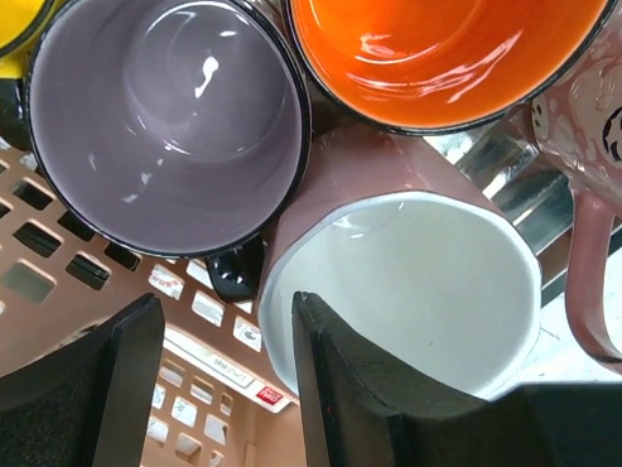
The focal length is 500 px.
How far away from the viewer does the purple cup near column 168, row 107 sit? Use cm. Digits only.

22.7

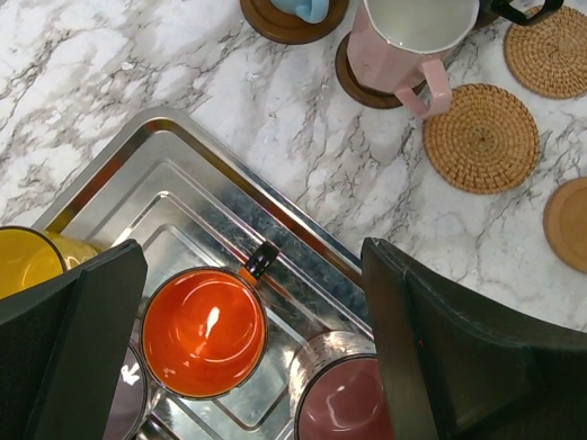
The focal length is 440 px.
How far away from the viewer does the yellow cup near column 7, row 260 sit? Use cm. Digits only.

34.8

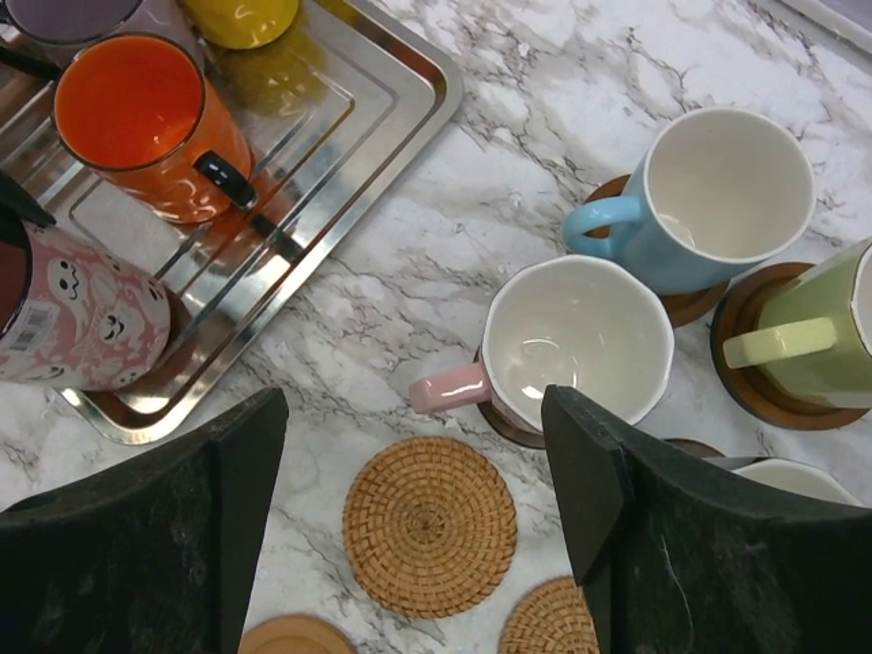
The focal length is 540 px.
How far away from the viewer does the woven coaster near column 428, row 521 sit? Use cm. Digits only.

33.0

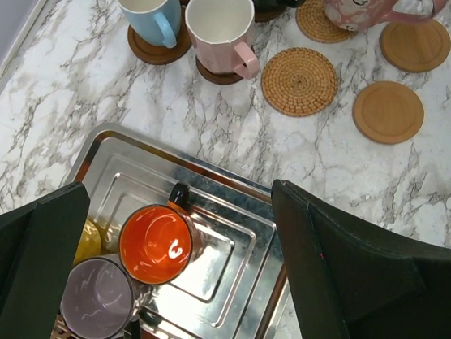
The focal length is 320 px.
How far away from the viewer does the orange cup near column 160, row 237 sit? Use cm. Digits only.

41.1

